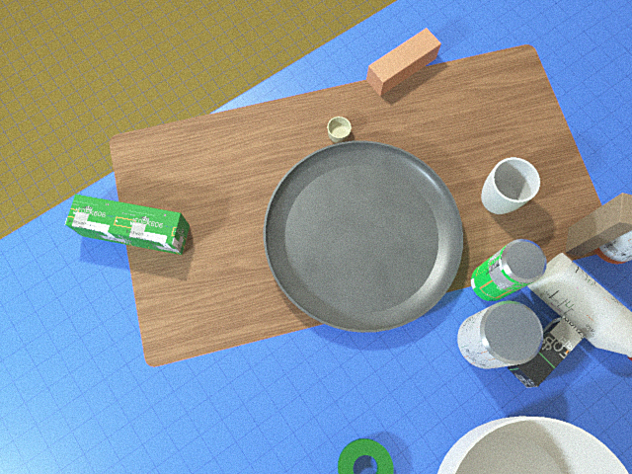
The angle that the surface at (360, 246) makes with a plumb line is 90°.
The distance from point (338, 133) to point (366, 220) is 14.3 cm.
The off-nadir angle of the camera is 16°.
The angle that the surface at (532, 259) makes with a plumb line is 90°.
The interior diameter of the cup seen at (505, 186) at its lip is 5.9 cm.
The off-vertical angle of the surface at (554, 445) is 17°.
